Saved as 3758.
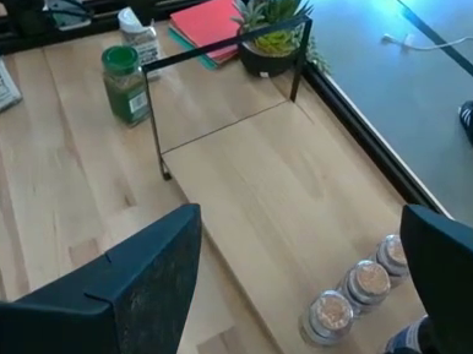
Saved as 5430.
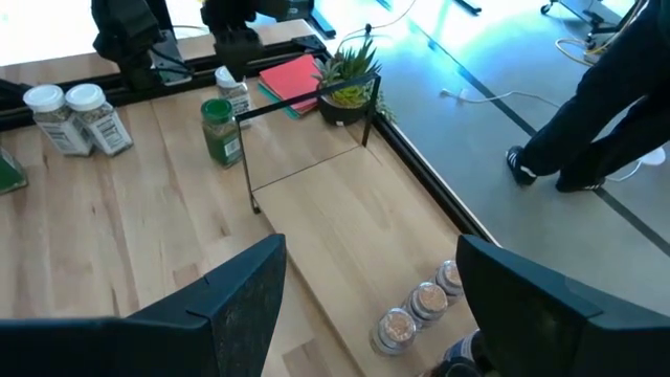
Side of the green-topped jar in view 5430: left.
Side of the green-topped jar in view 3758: left.
